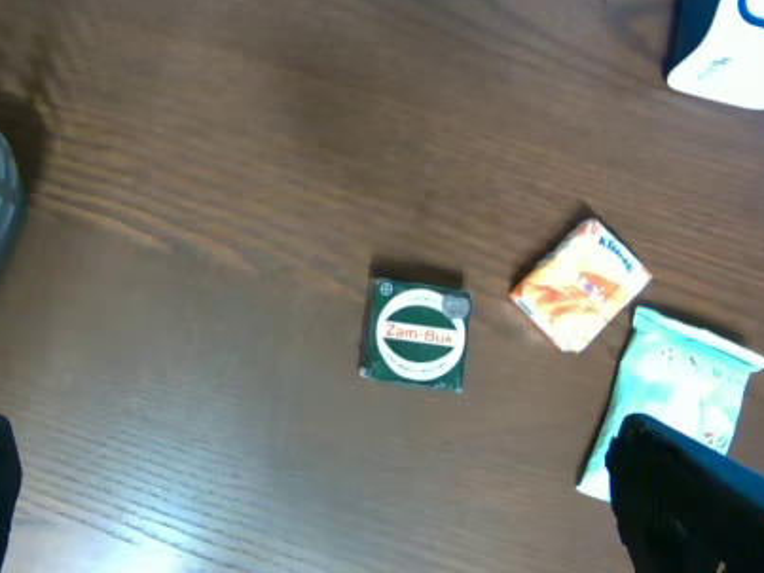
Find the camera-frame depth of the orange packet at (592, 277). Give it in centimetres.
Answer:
That's 39.3 cm.
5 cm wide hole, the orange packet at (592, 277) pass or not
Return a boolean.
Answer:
false
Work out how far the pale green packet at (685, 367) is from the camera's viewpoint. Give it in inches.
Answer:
I'd say 15.4 in.
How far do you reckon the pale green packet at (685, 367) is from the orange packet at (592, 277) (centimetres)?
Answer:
Roughly 8.2 cm in a straight line.
